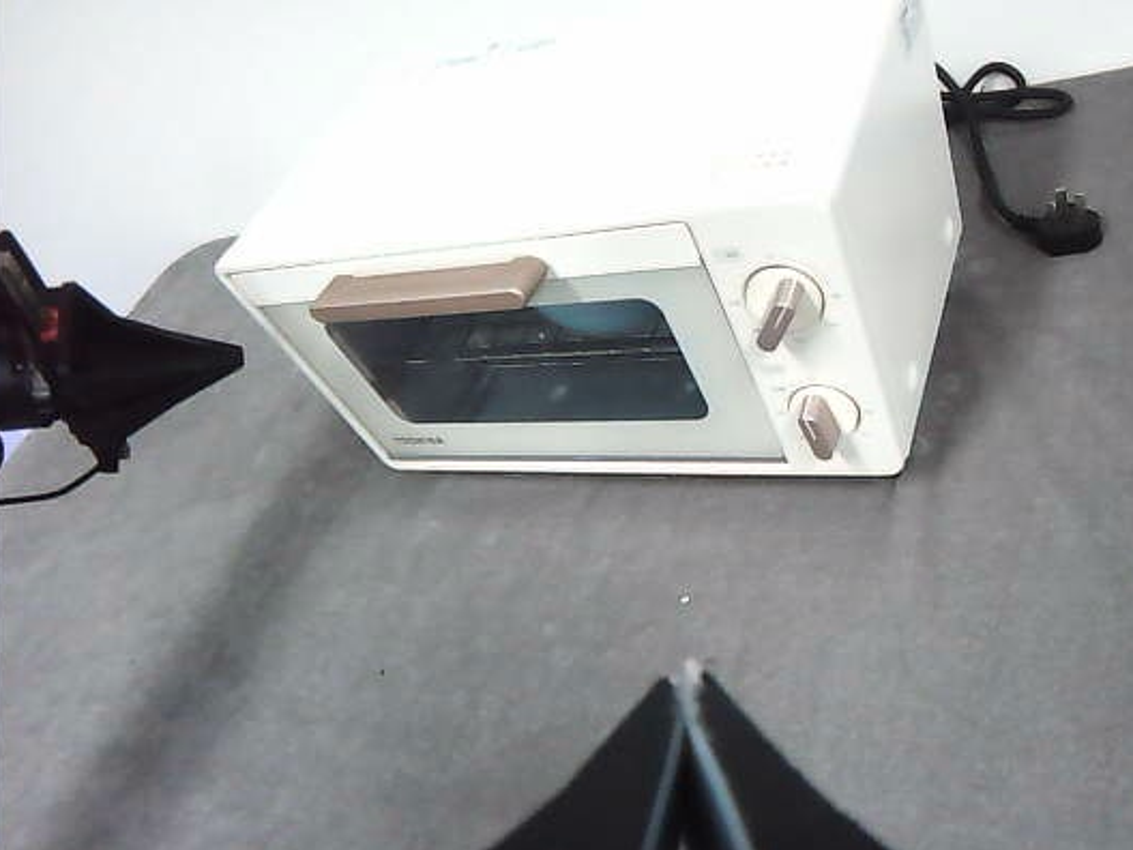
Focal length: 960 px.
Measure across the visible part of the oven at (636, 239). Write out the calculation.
True size ≈ 41.2 cm
Edge pixels: (239, 239), (960, 239)
Apparent size = 960 − 239 = 721 px
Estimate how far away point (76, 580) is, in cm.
75.2
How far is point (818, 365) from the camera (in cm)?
45.9
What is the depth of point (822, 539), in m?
0.534
